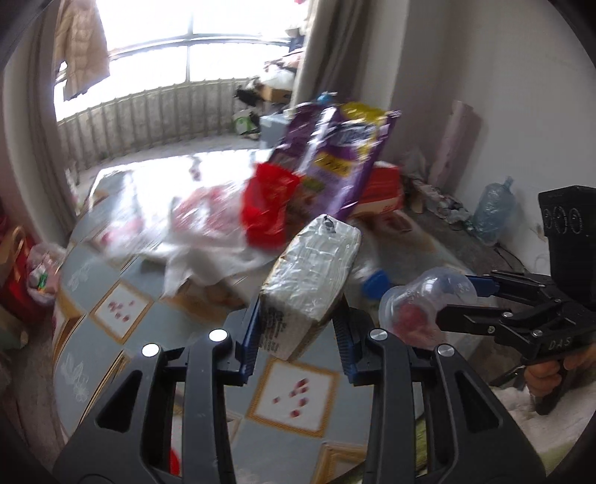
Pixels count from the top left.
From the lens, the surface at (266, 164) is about 27.8 cm away.
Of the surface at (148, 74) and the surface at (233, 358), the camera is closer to the surface at (233, 358).
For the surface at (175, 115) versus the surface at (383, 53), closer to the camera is the surface at (383, 53).
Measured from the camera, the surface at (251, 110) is 172.9 cm away.
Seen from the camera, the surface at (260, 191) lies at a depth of 27.3 cm.
